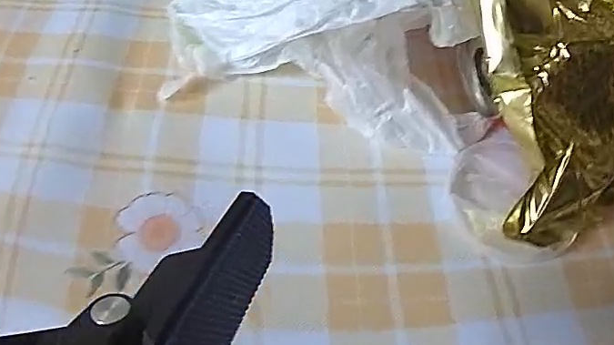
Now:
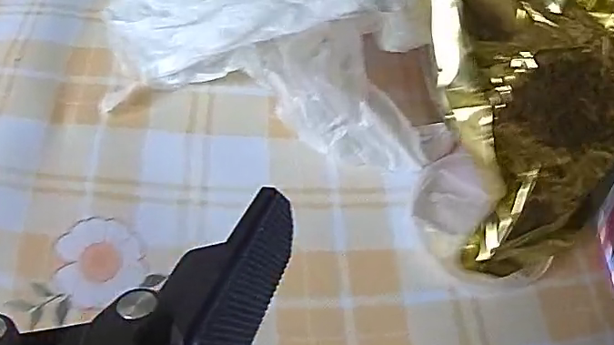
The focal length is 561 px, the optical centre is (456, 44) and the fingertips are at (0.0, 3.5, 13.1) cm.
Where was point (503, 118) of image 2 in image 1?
[542, 101]
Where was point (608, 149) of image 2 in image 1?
out of view
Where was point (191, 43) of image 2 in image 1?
[262, 32]
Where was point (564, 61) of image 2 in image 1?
[594, 52]
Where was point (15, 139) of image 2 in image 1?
[75, 122]
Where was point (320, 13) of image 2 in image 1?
[381, 7]
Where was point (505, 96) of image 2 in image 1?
[543, 81]
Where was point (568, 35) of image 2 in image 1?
[597, 30]
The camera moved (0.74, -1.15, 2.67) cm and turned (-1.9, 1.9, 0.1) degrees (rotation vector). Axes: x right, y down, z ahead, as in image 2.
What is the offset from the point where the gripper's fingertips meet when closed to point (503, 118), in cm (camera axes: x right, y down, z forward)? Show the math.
Match in image 1: (542, 101)
Lens distortion: small
Without the rotation = (542, 101) rotated by (1.9, -1.9, -0.1) degrees = (523, 82)
Shift in y = 82 - 118 = -36 px
Pixels from centre = 82 - 44 = 38 px
Depth = (focal length * move down - pixels from centre * move ahead) / shift = (561 * (-1.15) - 38 * 2.67) / (-36) = (-645.15 - 101.46) / (-36) = -746.61 / (-36) = 20.7 cm
Right of the camera = (x - centre x) * depth / focal length = (503 - 456) * 20.7 / 561 = 1.7 cm
Down from the camera = (y - centre y) * depth / focal length = (118 - 44) * 20.7 / 561 = 2.7 cm
From the fingertips = (right, down, depth) - fingertips = (1.7, 2.7, 20.7) - (0.0, 3.5, 13.1) = (1.7, -0.8, 7.6) cm
Would closing now pinch that exact spot? no
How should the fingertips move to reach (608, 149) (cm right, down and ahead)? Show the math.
Match in image 1: out of view, so can't triangulate
Estimated depth: about 23.6 cm
Right of the camera: about 6.7 cm
Down from the camera: about 4.6 cm
From the fingertips = (right, down, depth) - fingertips = (6.7, 4.6, 23.6) - (0.0, 3.5, 13.1) = (6.7, 1.1, 10.5) cm
Would closing now pinch that exact spot? no
